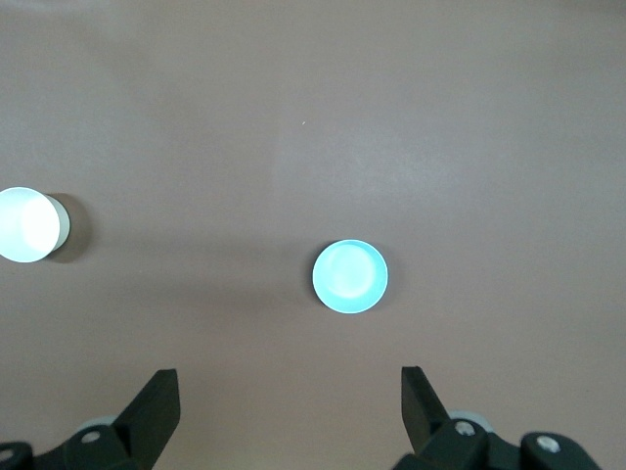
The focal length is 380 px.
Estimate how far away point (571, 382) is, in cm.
65.5
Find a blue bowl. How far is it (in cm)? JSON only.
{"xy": [351, 275], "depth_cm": 63.2}
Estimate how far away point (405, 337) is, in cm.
65.1
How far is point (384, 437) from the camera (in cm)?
66.9
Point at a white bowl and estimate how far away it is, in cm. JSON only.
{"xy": [28, 225], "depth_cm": 61.7}
